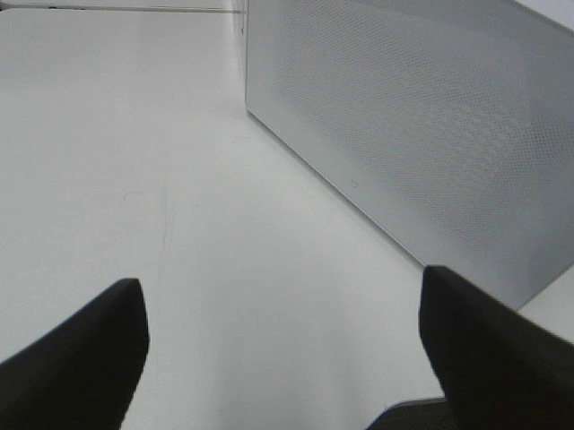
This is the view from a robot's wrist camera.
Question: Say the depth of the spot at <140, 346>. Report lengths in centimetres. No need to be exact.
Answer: 11

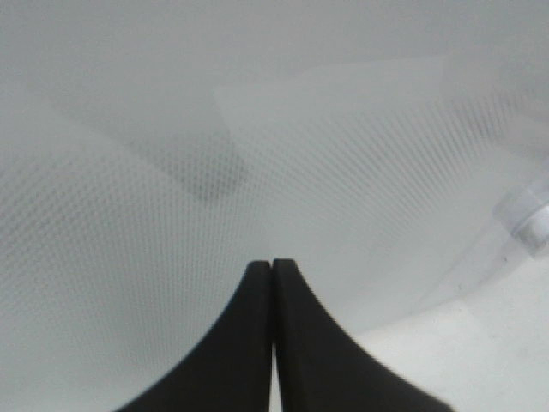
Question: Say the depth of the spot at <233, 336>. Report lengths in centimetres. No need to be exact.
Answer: 8

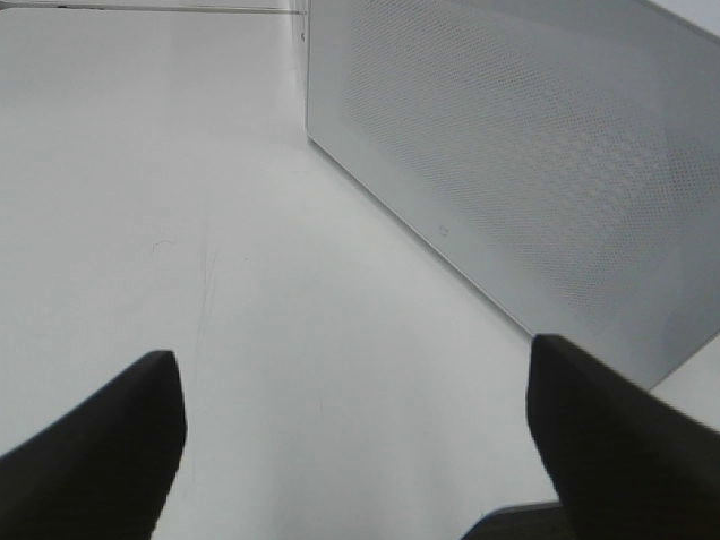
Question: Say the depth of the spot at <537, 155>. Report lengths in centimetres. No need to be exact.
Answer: 33

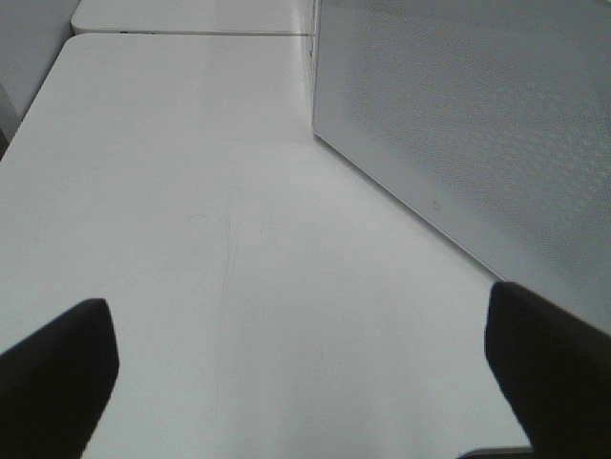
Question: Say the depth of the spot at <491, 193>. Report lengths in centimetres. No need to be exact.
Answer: 39

